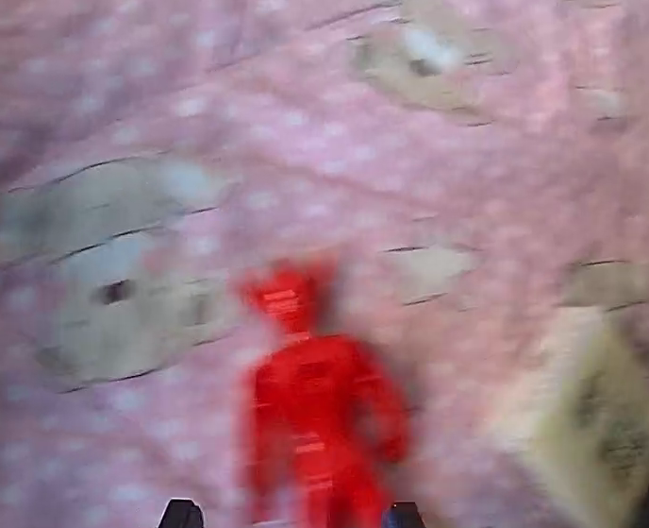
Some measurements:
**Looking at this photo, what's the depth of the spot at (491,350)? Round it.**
It's roughly 17 centimeters from the lens.

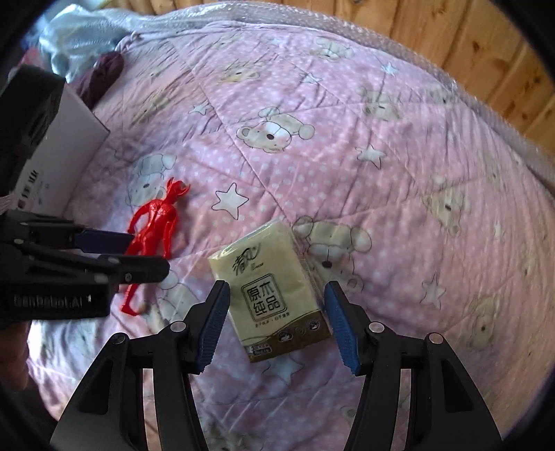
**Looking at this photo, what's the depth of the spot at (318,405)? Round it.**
It's roughly 11 centimeters from the lens.

